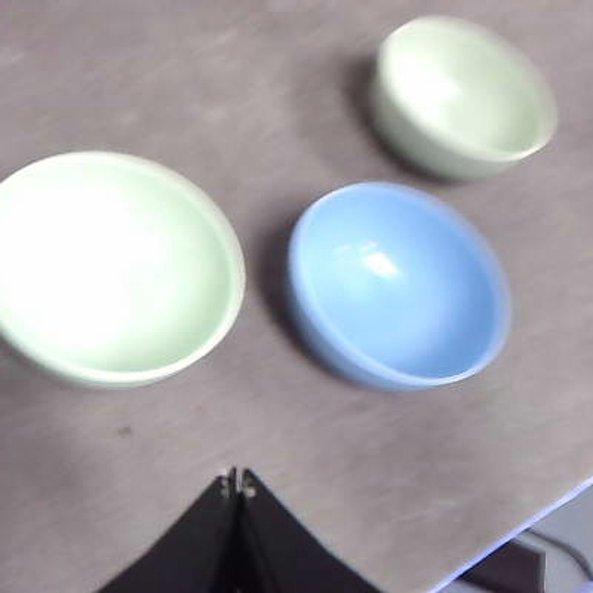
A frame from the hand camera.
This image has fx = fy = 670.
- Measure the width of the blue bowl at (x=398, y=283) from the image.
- 141 millimetres
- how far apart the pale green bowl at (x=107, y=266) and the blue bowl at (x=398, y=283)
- 192 millimetres
